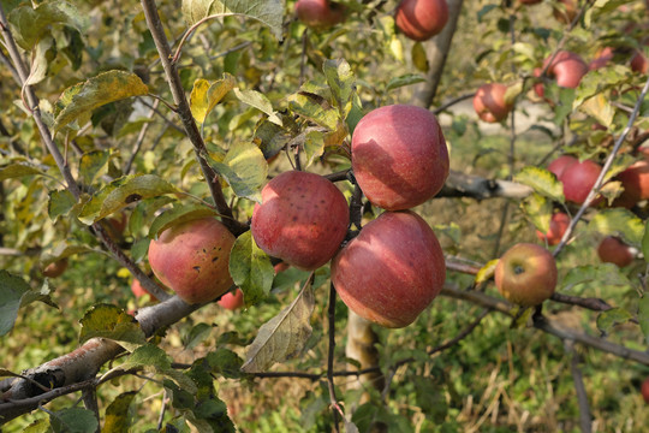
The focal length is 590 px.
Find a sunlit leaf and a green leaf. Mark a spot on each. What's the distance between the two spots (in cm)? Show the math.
Sunlit leaf: at (283, 334), depth ≈ 42.3 cm
Green leaf: at (124, 195), depth ≈ 38.4 cm
Difference in the image plane ≈ 14.0 cm
Depth difference = 42.3 - 38.4 = 3.9 cm
Distance = sqrt(difference in the image plane^2 + depth difference^2) = sqrt(14.0^2 + 3.9^2) = 14.5 cm
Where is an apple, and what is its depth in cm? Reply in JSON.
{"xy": [391, 270], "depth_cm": 39.7}
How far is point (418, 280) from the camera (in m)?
0.41
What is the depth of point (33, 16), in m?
0.43
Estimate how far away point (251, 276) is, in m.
0.40
